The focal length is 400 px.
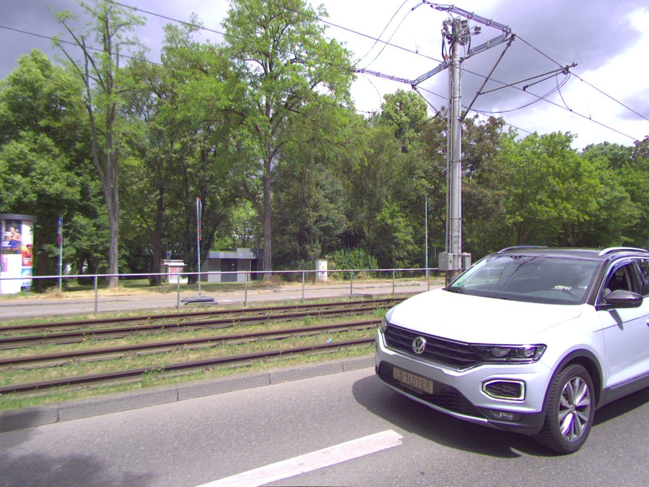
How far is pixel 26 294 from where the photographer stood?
57.1 ft

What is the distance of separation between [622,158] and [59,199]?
224ft

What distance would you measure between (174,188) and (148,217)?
4353 millimetres

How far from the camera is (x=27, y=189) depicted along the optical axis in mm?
20998

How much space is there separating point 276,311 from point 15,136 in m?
21.2

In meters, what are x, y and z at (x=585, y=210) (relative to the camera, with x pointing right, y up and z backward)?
(24.74, 2.98, -39.03)

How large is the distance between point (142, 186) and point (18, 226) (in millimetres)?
7787

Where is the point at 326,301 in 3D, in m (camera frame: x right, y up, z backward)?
(0.04, -1.75, -12.45)

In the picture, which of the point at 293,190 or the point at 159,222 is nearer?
the point at 293,190

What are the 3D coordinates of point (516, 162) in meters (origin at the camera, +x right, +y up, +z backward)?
(17.04, 6.92, -36.35)

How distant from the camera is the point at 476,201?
91.2 feet

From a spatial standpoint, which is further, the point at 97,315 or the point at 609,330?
the point at 97,315

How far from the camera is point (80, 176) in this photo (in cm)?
2304

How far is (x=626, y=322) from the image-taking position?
147 inches

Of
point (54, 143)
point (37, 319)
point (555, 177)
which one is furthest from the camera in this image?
point (555, 177)

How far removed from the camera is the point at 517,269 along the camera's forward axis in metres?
5.45

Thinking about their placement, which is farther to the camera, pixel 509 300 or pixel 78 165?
pixel 78 165

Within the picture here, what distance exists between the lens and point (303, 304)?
38.9ft

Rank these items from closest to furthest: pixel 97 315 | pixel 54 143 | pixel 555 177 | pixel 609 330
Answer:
pixel 609 330
pixel 97 315
pixel 54 143
pixel 555 177

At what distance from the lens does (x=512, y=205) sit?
34.1 meters

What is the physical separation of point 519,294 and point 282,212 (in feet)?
73.7

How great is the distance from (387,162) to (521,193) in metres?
14.0

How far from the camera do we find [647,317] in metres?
3.94
